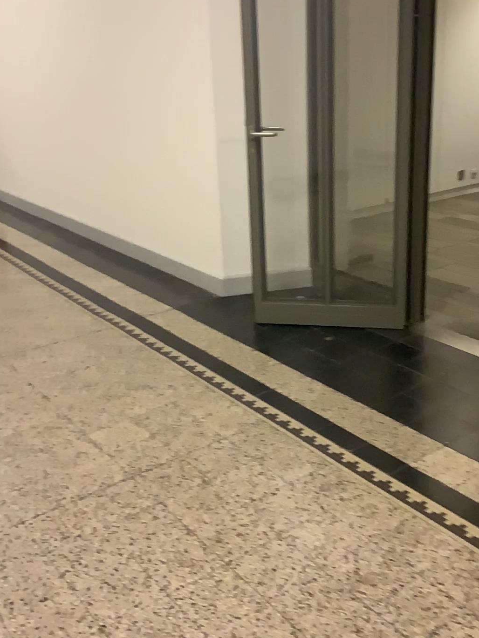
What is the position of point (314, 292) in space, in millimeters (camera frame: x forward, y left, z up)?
(4106, -416, 149)

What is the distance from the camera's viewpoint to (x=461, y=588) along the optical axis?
2.11m

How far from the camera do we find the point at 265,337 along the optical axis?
3890 millimetres

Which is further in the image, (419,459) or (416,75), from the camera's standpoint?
(416,75)

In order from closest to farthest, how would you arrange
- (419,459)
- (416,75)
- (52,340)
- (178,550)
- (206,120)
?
(178,550) < (419,459) < (416,75) < (52,340) < (206,120)

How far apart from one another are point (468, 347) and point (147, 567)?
205cm

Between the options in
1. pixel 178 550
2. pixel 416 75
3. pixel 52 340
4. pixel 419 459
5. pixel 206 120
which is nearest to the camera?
pixel 178 550

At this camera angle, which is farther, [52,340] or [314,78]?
[52,340]

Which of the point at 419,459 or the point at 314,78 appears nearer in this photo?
the point at 419,459

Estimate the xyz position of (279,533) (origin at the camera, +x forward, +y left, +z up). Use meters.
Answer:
(2.39, -0.13, -0.67)

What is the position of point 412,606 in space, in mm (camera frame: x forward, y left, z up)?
(2063, -470, -778)

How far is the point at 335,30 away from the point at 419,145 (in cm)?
70

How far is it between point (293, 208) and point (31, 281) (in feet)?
5.98

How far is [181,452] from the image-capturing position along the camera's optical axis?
2.87 metres

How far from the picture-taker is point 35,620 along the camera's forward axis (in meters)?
2.10

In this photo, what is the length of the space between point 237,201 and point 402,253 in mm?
1074

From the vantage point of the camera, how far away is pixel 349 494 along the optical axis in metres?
2.56

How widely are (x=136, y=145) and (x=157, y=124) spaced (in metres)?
0.32

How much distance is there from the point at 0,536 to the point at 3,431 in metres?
0.71

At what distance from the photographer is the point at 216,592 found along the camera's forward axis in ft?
7.07

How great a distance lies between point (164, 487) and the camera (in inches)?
105

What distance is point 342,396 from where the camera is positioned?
324 centimetres

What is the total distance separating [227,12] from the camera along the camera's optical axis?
393cm
